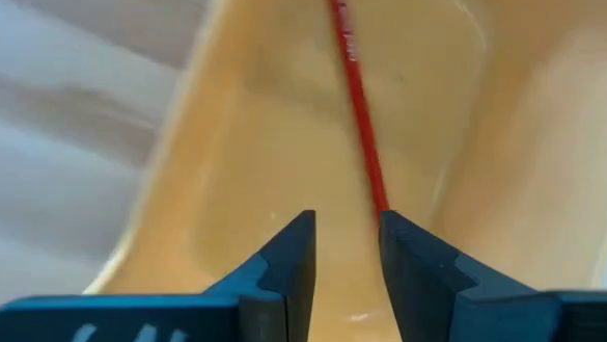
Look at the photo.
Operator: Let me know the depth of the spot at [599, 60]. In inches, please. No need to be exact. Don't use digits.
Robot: five inches
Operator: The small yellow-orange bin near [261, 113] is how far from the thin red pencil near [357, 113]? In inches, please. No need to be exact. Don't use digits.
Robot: two inches
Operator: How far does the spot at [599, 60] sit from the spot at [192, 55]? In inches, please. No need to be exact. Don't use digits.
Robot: seven inches
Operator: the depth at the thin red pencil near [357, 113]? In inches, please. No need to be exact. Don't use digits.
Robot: seven inches
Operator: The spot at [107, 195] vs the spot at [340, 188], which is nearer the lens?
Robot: the spot at [107, 195]
